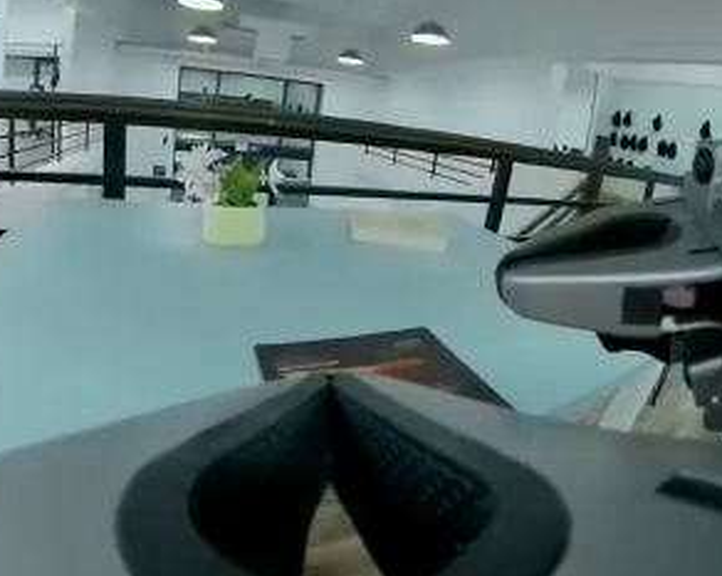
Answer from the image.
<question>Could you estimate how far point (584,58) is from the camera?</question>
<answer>337.0 centimeters, roughly.</answer>
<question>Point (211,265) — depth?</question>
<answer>Roughly 58.5 centimeters.</answer>
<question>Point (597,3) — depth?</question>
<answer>That's 295.7 centimeters.</answer>
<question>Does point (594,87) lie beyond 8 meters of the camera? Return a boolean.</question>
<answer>false</answer>
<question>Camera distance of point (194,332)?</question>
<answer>About 42.0 centimeters from the camera.</answer>
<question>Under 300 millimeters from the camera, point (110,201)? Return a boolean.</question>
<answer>false</answer>
